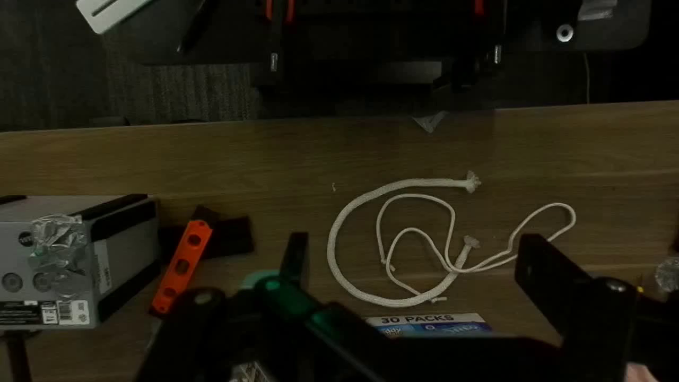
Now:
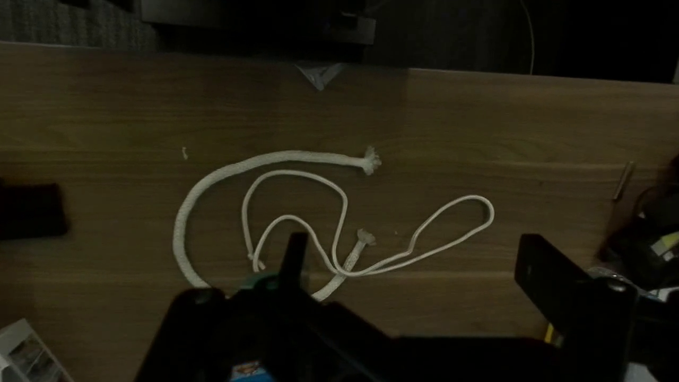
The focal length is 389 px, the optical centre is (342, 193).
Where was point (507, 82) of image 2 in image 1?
[576, 111]
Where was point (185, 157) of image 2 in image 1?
[334, 189]
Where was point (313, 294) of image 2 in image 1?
[430, 289]
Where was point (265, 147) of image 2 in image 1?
[391, 178]
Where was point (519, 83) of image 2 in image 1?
[586, 111]
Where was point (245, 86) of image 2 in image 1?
[375, 135]
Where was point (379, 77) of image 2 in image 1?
[473, 119]
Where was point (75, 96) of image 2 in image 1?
[261, 154]
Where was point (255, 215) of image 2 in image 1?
[386, 229]
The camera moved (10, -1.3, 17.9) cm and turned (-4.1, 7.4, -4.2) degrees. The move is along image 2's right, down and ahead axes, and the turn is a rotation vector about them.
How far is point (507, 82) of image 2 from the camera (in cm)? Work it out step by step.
Same point in image 1: (576, 111)
Lens distortion: small
Without the rotation = (576, 111) rotated by (4.1, -7.4, 4.2) degrees = (521, 103)
Shift in y = 103 - 82 = 21 px
Pixels from centre = 103 - 193 = -90 px
Depth = (focal length · move down - pixels from centre · move ahead) / shift = (389 · (-1.3) - (-90) · 17.9) / 21 = (-505.7 - (-1611)) / 21 = 1105.3 / 21 = 52.6 cm
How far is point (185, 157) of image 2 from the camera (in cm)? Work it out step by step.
Same point in image 1: (334, 189)
Lens distortion: small
Without the rotation = (334, 189) rotated by (4.1, -7.4, 4.2) degrees = (285, 158)
Shift in x = 285 - 185 = 100 px
Pixels from centre = 285 - 342 = -57 px
Depth = (focal length · move right - pixels from centre · move ahead) / shift = (389 · 10 - (-57) · 17.9) / 100 = (3890 - (-1020.3)) / 100 = 4910.3 / 100 = 49.1 cm
